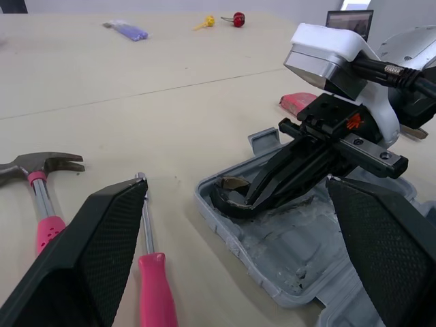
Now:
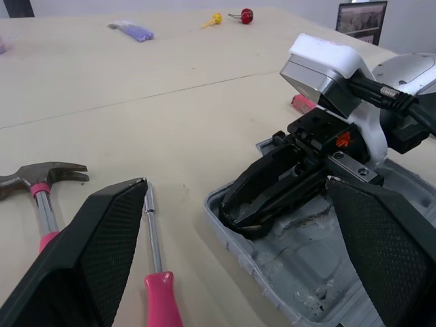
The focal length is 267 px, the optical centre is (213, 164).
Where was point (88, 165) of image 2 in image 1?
[83, 156]
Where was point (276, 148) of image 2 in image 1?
moved
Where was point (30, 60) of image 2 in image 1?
[25, 56]
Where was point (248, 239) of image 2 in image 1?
[235, 224]
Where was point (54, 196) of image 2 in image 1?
[50, 184]
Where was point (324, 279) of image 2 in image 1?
[304, 261]
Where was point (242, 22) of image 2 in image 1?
[234, 25]
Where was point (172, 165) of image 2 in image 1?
[164, 157]
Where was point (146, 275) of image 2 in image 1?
[139, 256]
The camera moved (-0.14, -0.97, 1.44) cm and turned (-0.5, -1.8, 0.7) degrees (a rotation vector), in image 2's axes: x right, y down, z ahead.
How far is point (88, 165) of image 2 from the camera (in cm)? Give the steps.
Match in image 1: (83, 156)
Lens distortion: small
Without the rotation = (83, 156) rotated by (0.5, 1.8, -0.7) degrees = (93, 155)
Parallax in y = 155 − 165 = -10 px
Pixels from centre = 155 − 164 = -9 px
Depth = (focal length × move down − pixels from centre × move ahead) / parallax = (267 × (-0.97) − (-9) × 1.44) / (-10) = (-258.99 − (-12.96)) / (-10) = -246.03 / (-10) = 24.6 cm
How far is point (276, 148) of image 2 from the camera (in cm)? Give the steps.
Match in image 1: it moved, so can't triangulate
Depth by eye ≈ 21.3 cm
